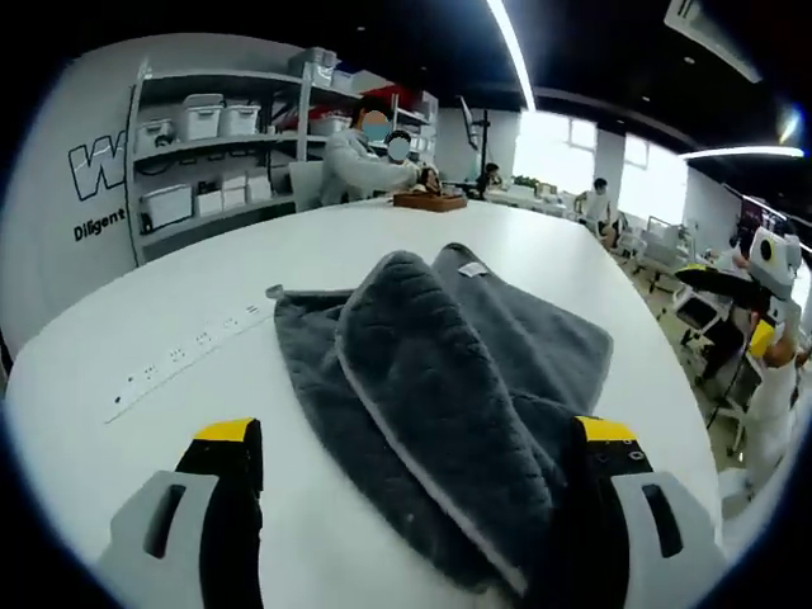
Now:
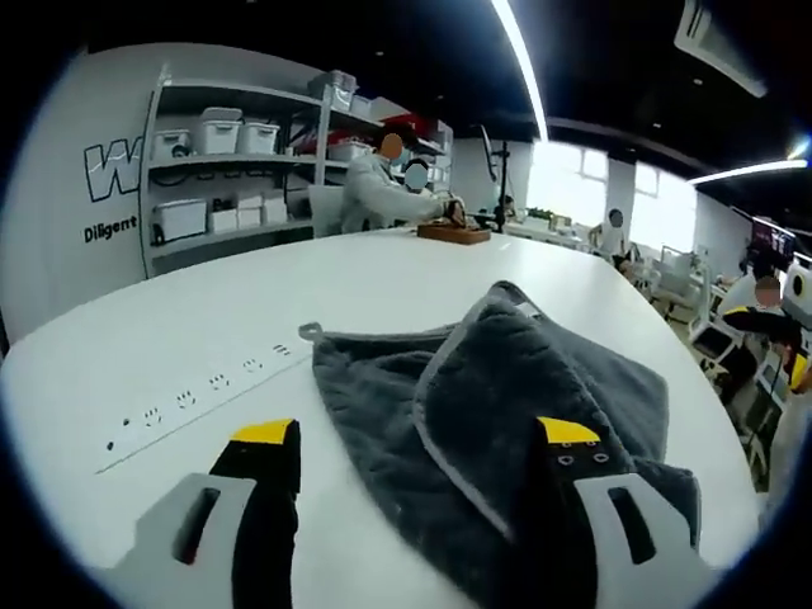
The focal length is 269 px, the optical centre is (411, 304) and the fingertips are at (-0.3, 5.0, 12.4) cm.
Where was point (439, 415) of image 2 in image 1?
[354, 345]
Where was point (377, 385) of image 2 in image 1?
[324, 330]
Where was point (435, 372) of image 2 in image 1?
[349, 309]
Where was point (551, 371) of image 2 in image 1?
[437, 308]
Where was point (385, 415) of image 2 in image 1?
[325, 351]
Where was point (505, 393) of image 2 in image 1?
[403, 329]
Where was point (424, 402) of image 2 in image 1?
[342, 334]
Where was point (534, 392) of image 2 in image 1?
[424, 325]
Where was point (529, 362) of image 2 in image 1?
[419, 301]
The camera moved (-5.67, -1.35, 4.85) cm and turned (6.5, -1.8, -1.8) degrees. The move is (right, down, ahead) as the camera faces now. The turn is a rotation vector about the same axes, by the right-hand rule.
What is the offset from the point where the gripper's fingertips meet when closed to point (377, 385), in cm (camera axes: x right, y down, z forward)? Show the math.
In image 1: (324, 330)
Lens distortion: too large to triangulate
Estimated depth ≈ 22.4 cm
Right of the camera ≈ -2.9 cm
Down from the camera ≈ 7.0 cm
Offset = (right, down, depth) - fingertips = (-2.9, 7.0, 22.4) - (-0.3, 5.0, 12.4) = (-2.6, 2.0, 10.0) cm
Between the fingers? no
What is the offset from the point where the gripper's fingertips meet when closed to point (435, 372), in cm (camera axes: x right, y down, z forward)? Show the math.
In image 1: (349, 309)
Lens distortion: small
With the camera's turn undone = (349, 309) rotated by (-6.5, 1.8, 1.8) degrees = (357, 338)
Shift in x = 357 - 435 = -78 px
Pixels from centre = 357 - 411 = -54 px
Depth = (focal length * move right - pixels from centre * move ahead) / shift = (269 * (-5.67) - (-54) * 4.85) / (-78) = (-1525.23 - (-261.9)) / (-78) = -1263.33 / (-78) = 16.2 cm
Right of the camera = (x - centre x) * depth / focal length = (435 - 411) * 16.2 / 269 = 1.4 cm
Down from the camera = (y - centre y) * depth / focal length = (372 - 304) * 16.2 / 269 = 4.1 cm
Offset = (right, down, depth) - fingertips = (1.4, 4.1, 16.2) - (-0.3, 5.0, 12.4) = (1.7, -0.9, 3.8) cm
Between the fingers? no
